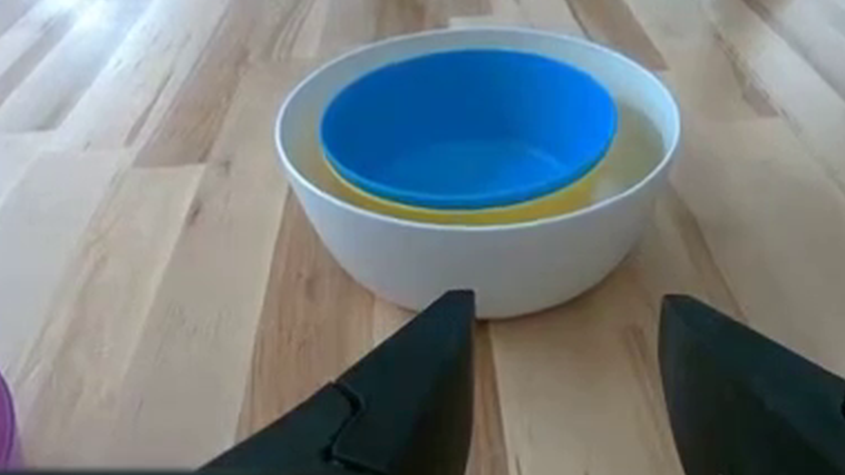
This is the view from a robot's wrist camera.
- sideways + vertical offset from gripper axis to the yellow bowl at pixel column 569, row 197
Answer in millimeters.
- 12 millimeters to the right / 29 millimeters down
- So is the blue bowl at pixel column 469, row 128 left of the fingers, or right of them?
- left
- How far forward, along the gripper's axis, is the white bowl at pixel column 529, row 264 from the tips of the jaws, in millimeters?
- about 137 millimeters
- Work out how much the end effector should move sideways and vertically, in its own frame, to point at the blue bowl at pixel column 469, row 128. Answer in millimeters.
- 30 millimeters to the left / 28 millimeters down
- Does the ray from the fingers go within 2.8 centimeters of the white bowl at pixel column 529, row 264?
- no
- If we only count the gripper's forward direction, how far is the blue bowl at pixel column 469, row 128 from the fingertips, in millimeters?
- about 258 millimeters
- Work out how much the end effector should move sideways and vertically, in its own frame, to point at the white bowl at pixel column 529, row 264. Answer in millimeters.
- 3 millimeters to the left / 49 millimeters down
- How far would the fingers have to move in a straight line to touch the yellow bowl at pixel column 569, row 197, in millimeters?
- about 155 millimeters
